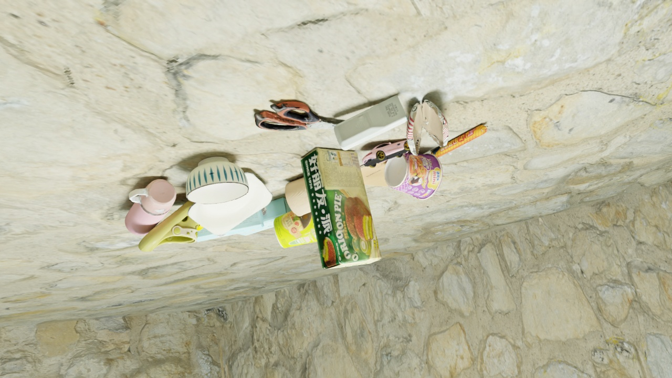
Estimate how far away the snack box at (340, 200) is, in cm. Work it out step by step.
Edges: (327, 148), (352, 265)
Real size ≈ 24.6 cm
Apparent size = √((352 - 327)² + (265 - 148)²) = 120 px
Focal length ≈ 480 px
Distance from the camera = focal length · real size / apparent size = 480 · 24.6 / 120 = 98.4 cm
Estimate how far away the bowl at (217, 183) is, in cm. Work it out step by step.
Edges: (186, 182), (248, 182)
Real size ≈ 11.8 cm
Apparent size = 248 - 186 = 62 px
Distance from the camera = focal length · real size / apparent size = 480 · 11.8 / 62 = 91.4 cm
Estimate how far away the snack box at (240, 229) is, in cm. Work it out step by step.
Edges: (196, 240), (263, 220)
Real size ≈ 17.3 cm
Apparent size = √((263 - 196)² + (240 - 220)²) = 70 px
Distance from the camera = focal length · real size / apparent size = 480 · 17.3 / 70 = 118.6 cm
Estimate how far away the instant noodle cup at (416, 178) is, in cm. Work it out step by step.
Edges: (384, 176), (442, 176)
Real size ≈ 13.4 cm
Apparent size = 442 - 384 = 58 px
Distance from the camera = focal length · real size / apparent size = 480 · 13.4 / 58 = 110.9 cm
